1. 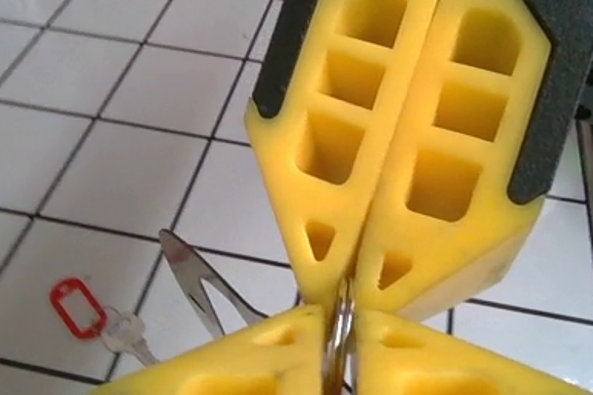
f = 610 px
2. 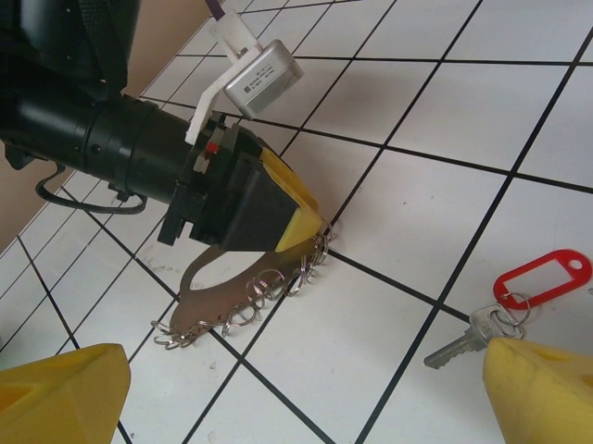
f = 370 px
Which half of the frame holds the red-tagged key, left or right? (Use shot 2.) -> right
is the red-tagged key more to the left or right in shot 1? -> left
